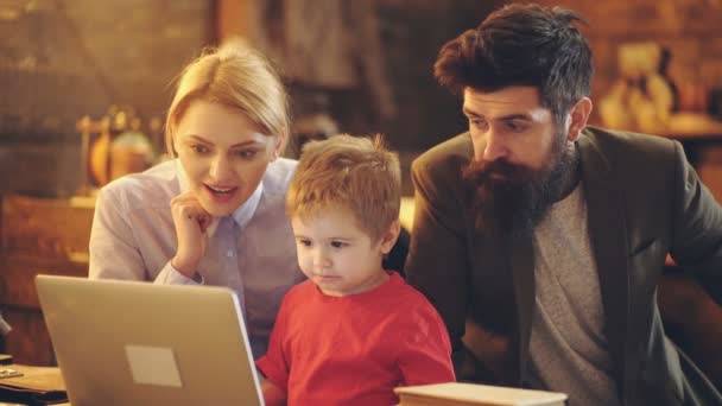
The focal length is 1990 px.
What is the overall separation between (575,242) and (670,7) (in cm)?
690

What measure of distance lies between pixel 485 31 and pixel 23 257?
316 centimetres

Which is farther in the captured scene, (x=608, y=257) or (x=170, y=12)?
(x=170, y=12)

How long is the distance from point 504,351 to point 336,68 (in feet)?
23.2

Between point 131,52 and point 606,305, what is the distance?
4.83 m

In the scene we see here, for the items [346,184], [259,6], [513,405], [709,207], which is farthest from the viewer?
[259,6]

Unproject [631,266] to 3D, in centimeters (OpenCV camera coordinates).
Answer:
(55, 13, 407)

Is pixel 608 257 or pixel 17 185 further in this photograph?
pixel 17 185

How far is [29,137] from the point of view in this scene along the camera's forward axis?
776cm

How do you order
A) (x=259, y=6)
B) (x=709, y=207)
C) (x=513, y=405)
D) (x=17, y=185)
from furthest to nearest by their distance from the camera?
1. (x=259, y=6)
2. (x=17, y=185)
3. (x=709, y=207)
4. (x=513, y=405)

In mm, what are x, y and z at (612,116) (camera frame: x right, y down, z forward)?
(1320, -453, 10451)

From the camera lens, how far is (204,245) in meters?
4.09

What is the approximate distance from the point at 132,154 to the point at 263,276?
3168mm

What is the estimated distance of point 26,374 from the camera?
13.1ft

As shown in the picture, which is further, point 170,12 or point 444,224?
point 170,12

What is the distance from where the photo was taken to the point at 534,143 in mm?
3925

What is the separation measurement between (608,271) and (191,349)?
3.96ft

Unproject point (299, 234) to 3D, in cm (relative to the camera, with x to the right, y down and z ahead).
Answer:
(-11, 6, 359)

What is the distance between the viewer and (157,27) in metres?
8.83

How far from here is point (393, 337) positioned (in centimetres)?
350

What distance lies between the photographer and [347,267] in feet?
11.7

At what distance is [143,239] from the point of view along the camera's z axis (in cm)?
422

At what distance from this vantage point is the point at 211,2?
9.40m
